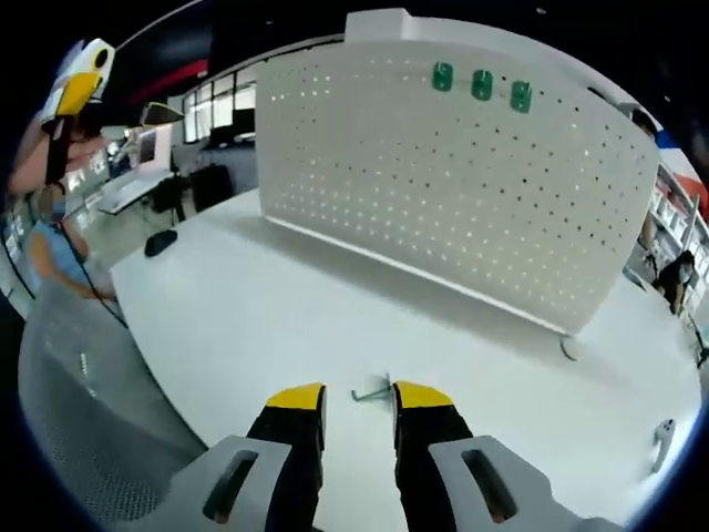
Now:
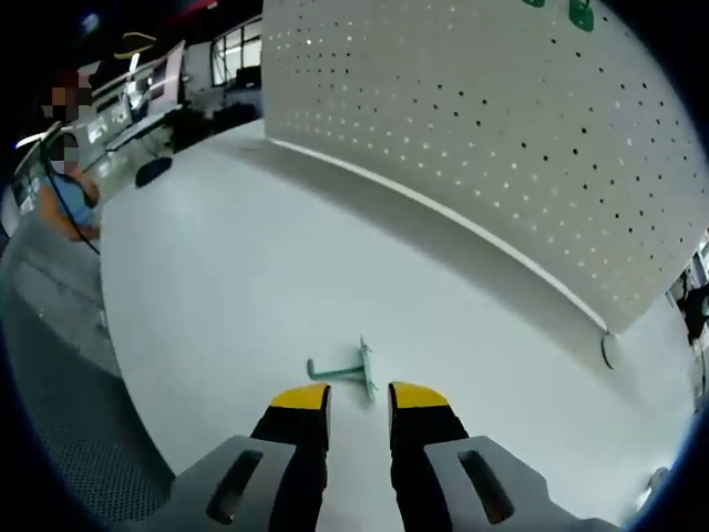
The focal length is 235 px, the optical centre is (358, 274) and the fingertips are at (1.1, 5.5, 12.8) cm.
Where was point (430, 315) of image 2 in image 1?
[421, 349]
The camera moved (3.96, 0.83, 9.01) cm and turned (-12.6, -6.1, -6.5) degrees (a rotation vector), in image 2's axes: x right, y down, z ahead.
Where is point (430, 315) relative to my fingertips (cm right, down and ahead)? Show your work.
In image 1: (421, 349)
Lens distortion: too large to triangulate
Depth ≈ 18.6 cm
Right of the camera ≈ 5.9 cm
Down from the camera ≈ 3.3 cm
From the fingertips = (right, down, depth) - fingertips = (5.9, 3.3, 18.6) - (1.1, 5.5, 12.8) = (4.8, -2.2, 5.8) cm
Between the fingers? no
